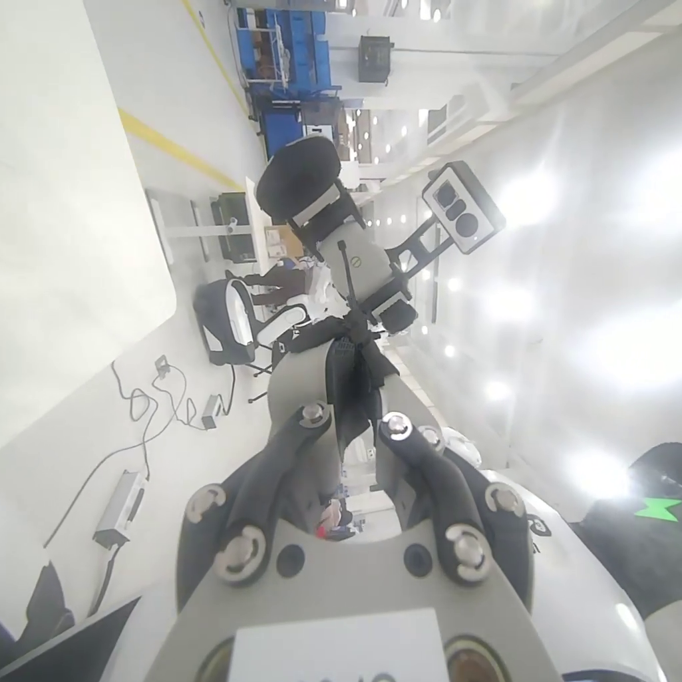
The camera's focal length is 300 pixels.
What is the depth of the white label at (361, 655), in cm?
4.8
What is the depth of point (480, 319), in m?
5.628
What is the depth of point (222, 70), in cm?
387.3
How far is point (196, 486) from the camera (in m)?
2.029
